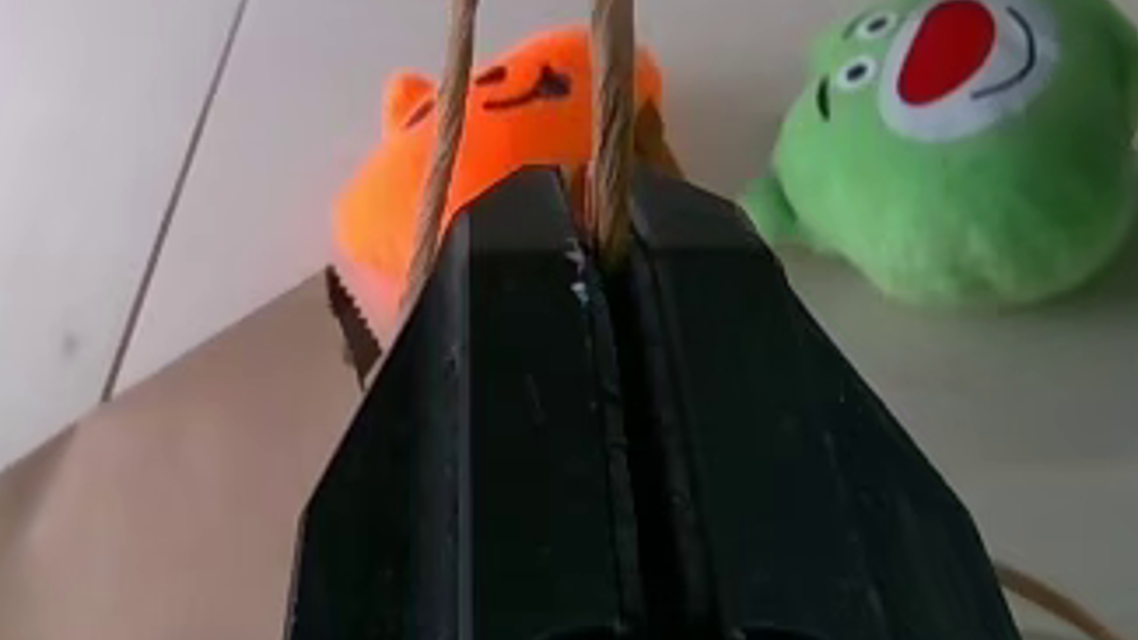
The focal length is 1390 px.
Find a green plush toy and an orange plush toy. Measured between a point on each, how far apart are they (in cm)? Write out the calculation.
Green plush toy: pixel (954, 155), depth ≈ 29.0 cm
Orange plush toy: pixel (533, 96), depth ≈ 34.2 cm
Difference across the image ≈ 8.6 cm
Depth difference = 34.2 - 29.0 = 5.2 cm
Straight-line distance = √(difference across the image² + depth difference²) = √(8.6² + 5.2²) = 10.0 cm
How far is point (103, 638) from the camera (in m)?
0.294
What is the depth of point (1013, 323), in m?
0.304
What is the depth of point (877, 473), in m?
0.066
